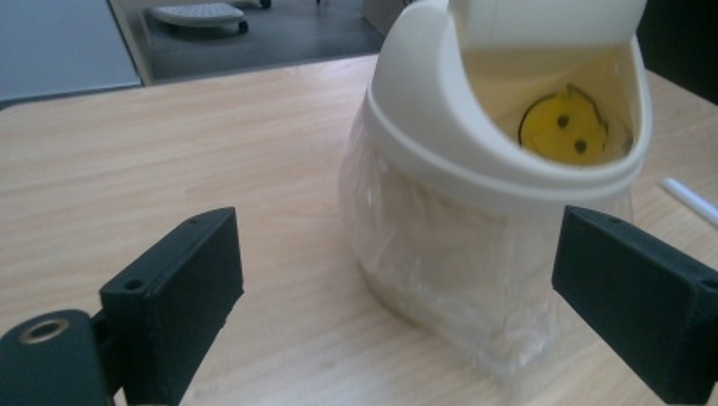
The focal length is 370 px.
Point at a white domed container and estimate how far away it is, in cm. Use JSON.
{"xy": [454, 198], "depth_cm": 14.8}
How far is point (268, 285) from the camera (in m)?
0.255
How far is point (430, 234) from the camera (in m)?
0.168
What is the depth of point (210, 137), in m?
0.358
